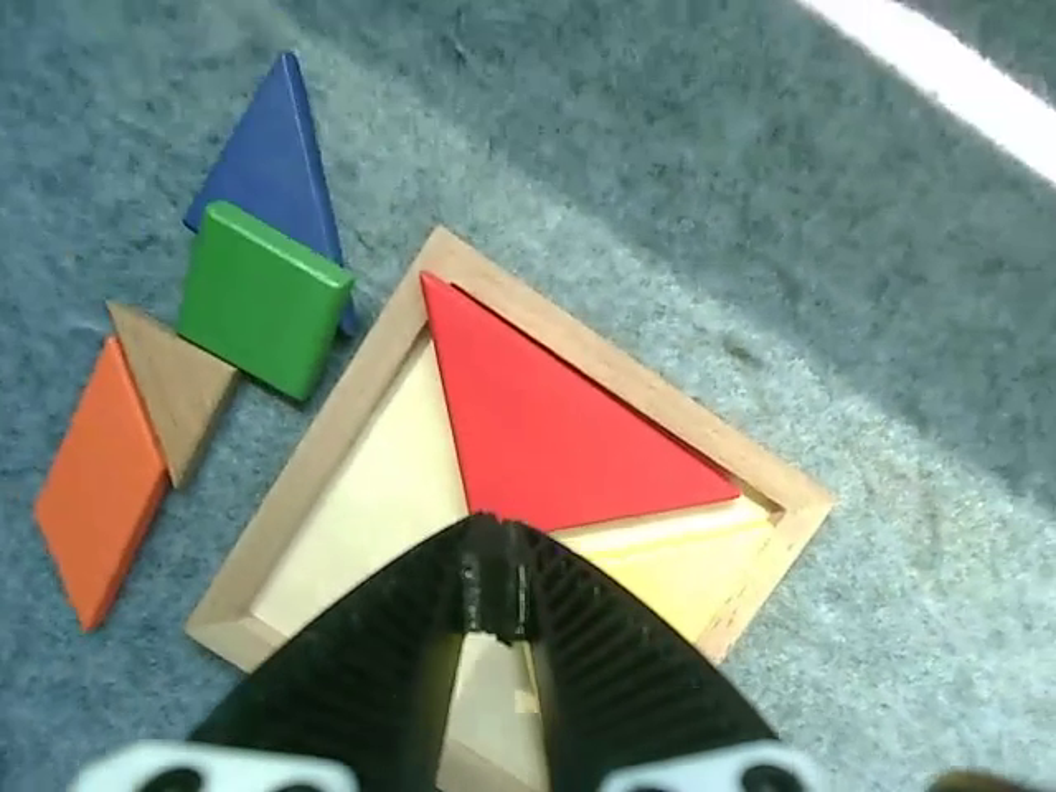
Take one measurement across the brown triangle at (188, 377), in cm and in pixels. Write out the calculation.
Actual span ≈ 2.3 cm
Edge pixels: (140, 396), (226, 363)
Span in pixels = √((226 - 140)² + (396 - 363)²) = 92 px
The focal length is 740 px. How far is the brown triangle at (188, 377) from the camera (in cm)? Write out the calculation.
Distance = focal length · actual span / span in pixels = 740 · 2.3 / 92 = 18.5 cm
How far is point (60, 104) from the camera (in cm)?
18.1
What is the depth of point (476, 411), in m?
0.184
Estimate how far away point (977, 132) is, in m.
0.185
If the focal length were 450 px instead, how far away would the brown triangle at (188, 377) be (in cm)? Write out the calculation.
Distance = focal length · actual span / span in pixels = 450 · 2.3 / 92 = 11.2 cm
